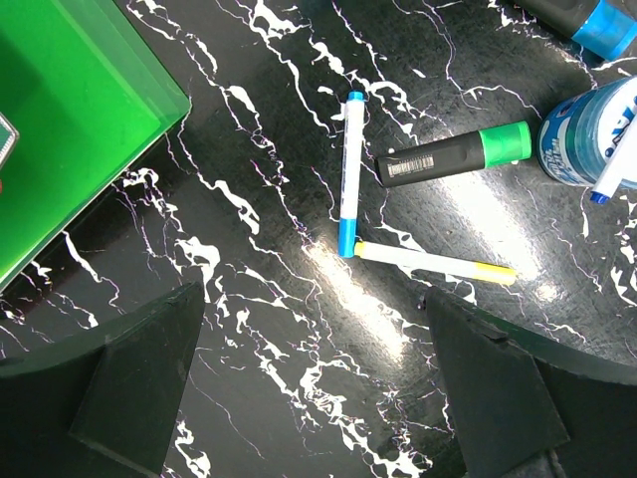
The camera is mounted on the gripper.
Sorting detections by x descending, would the green cap near column 508, row 143 come after or before an object sitting exactly at the image centre?

Before.

Is the claim 'the green cap near column 508, row 143 is not on the left side of the photo' correct?

Yes.

